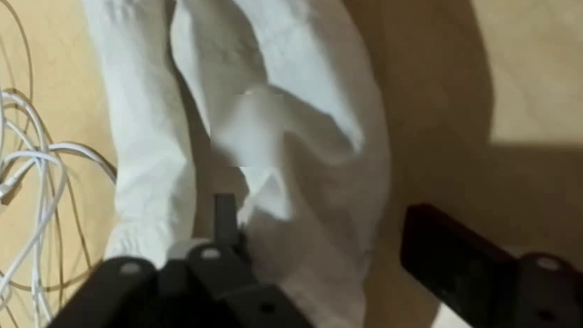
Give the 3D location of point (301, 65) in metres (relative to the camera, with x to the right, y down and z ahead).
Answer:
(0.002, -0.026, 0.137)

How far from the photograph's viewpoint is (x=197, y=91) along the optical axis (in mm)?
145

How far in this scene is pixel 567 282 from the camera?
0.394 ft

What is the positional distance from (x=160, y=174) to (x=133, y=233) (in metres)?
0.032

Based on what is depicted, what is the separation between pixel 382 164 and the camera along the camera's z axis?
5.62 inches

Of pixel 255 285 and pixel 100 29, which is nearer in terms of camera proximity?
pixel 255 285

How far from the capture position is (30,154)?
28.0cm

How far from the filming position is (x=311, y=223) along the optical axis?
0.129 m

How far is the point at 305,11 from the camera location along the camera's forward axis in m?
0.134

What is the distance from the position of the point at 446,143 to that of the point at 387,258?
0.043 metres

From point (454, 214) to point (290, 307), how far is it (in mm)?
86

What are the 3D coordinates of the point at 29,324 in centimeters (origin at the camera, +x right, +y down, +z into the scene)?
(-16.0, 9.9, 29.8)

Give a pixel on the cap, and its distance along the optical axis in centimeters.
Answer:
[150, 155], 18.9 centimeters

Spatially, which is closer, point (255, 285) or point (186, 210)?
point (255, 285)

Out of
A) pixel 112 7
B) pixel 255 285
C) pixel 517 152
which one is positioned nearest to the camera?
pixel 255 285

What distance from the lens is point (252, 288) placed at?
4.03 inches

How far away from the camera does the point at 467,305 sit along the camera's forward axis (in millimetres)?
132

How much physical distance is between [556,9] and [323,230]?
0.289ft
